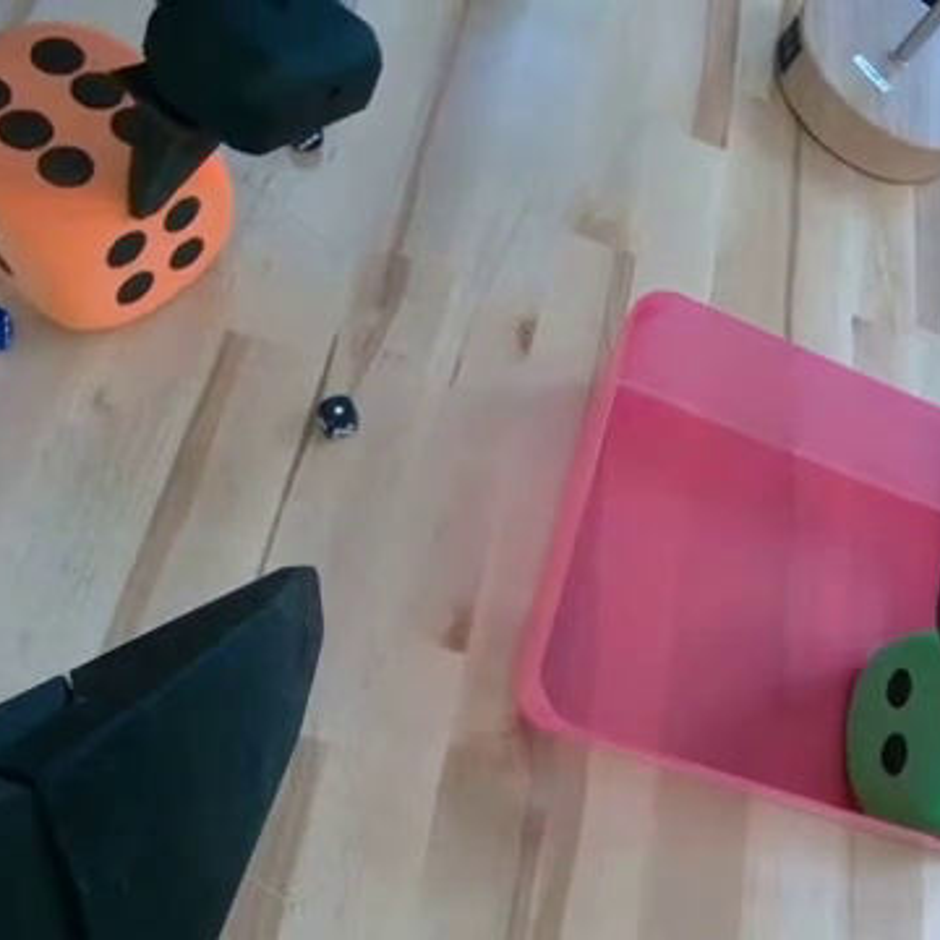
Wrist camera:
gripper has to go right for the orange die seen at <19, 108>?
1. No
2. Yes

1

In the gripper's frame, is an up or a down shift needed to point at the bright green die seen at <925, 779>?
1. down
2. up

1

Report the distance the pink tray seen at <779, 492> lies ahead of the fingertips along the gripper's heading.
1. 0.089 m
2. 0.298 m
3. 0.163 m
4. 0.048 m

2

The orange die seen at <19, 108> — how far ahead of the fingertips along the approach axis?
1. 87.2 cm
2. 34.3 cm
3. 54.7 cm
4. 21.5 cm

4

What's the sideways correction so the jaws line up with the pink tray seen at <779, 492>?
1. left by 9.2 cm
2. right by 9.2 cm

2

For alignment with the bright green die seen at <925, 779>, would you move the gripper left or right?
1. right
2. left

1

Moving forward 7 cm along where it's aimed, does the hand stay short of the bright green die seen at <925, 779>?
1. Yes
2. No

1

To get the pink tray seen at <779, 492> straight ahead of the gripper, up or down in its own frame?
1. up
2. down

2

